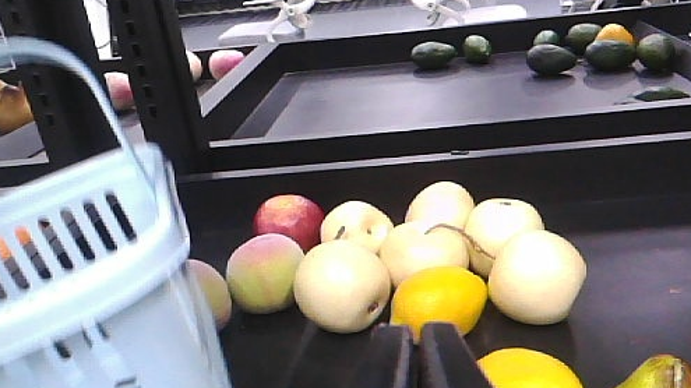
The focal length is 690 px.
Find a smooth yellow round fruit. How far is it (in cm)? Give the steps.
Location: (439, 293)
Edges: (391, 303), (485, 303)
Size in pixels = 485 - 391 = 94 px
True size ≈ 8.0 cm
Depth = focal length · true size / size in pixels = 690 · 8.0 / 94 = 58.7 cm
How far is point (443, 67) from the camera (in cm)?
151.6
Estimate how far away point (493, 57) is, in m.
1.550
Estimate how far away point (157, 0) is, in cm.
82.5
